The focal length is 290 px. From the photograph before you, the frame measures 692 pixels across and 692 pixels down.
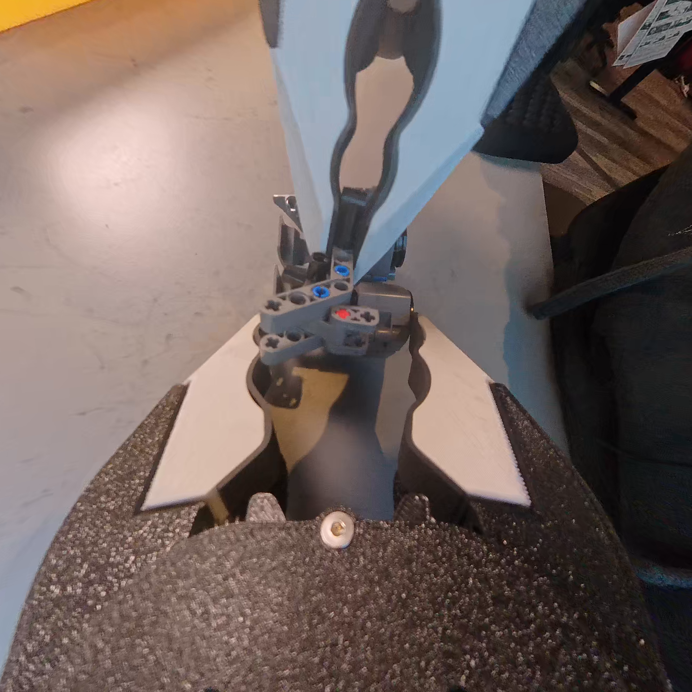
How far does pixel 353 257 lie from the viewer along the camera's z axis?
10.8 centimetres

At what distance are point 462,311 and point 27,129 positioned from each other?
0.260 m

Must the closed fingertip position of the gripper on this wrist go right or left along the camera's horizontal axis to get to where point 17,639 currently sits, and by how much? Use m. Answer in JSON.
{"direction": "left", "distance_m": 0.101}

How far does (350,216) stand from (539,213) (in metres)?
0.262

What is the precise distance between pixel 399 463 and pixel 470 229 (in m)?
0.215

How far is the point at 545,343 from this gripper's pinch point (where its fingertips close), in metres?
0.170

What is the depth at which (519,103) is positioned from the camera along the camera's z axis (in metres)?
0.278

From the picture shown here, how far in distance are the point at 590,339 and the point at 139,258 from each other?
270 millimetres

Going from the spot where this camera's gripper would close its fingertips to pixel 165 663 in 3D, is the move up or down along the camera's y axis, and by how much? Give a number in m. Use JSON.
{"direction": "down", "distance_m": 0.056}

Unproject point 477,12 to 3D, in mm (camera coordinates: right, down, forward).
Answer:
(33, -84, 73)

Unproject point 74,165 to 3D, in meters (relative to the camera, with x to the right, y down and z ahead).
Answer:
(-0.136, -0.090, 0.145)

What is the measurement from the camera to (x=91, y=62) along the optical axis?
16.4cm

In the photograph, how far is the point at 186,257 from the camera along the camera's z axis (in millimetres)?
151

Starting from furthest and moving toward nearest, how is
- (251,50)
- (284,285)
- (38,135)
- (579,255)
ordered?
(579,255)
(251,50)
(38,135)
(284,285)

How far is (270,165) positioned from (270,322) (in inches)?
5.94

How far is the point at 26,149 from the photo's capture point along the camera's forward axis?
0.140 metres

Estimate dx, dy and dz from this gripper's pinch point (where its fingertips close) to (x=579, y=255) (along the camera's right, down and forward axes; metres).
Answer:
(0.187, -0.058, 0.081)

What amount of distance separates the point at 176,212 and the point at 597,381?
0.888 ft

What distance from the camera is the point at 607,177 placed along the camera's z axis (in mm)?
1990

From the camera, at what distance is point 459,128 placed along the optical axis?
8.5 cm

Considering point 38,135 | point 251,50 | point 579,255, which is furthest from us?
point 579,255

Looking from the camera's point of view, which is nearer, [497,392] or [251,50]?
[497,392]

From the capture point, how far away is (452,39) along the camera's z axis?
2.98 inches

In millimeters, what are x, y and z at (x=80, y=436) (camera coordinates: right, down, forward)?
(-105, 36, 115)

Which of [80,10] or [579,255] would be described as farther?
[579,255]

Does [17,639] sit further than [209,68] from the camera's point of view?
No

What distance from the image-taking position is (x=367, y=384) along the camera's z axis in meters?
0.164
